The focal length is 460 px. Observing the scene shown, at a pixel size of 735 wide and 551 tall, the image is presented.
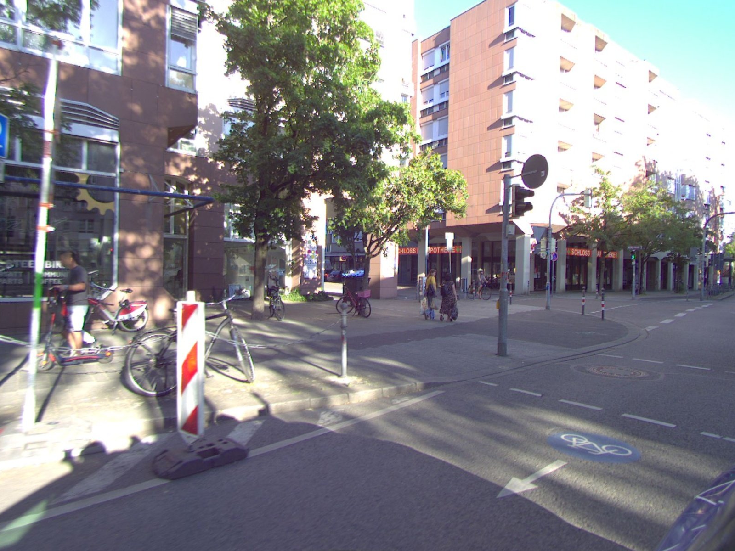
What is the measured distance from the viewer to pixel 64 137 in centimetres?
417

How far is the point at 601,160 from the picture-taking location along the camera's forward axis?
39.1m

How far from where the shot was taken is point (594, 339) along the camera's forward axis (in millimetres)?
10972

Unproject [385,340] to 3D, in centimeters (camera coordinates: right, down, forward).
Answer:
(37, 138, 1013)

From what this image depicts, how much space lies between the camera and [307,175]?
1240 centimetres

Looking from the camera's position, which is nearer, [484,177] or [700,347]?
[700,347]

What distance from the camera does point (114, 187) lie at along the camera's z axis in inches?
373

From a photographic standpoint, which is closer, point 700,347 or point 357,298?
point 700,347

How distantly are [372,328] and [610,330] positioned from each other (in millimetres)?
6293

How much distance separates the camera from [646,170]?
4200cm

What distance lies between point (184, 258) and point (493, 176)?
22919mm

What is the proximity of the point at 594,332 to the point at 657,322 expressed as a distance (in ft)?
14.5

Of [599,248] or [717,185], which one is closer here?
[599,248]

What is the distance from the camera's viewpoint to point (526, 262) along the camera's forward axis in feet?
108

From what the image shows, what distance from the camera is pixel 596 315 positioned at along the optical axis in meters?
16.9

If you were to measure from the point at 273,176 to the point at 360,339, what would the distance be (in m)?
5.10

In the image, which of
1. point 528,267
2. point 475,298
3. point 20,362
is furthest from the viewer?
point 528,267

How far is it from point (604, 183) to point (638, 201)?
241 centimetres

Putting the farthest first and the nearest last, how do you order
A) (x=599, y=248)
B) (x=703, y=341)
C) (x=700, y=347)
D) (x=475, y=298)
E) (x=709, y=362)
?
(x=599, y=248) → (x=475, y=298) → (x=703, y=341) → (x=700, y=347) → (x=709, y=362)

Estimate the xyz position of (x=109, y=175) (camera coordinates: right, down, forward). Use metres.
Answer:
(-6.15, -2.30, 10.50)

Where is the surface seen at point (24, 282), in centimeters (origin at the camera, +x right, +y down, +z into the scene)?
(-745, 15, 952)

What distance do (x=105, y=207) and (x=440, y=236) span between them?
37.2 metres

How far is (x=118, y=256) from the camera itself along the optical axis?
10641mm
